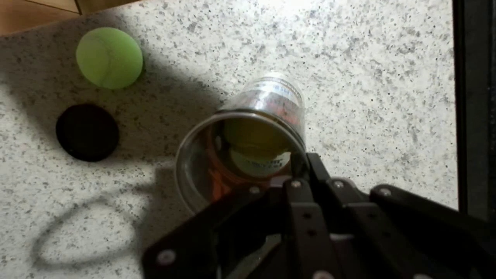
**Between the loose tennis ball and the flat black disc, which is nearer the lens?**
the loose tennis ball

**open gripper how much for the flat black disc (centimeters)?**
7.6 centimetres

**How far from the flat black disc located at [87, 132] is the loose tennis ball located at [110, 58] (centimeters)?**
12.6 centimetres

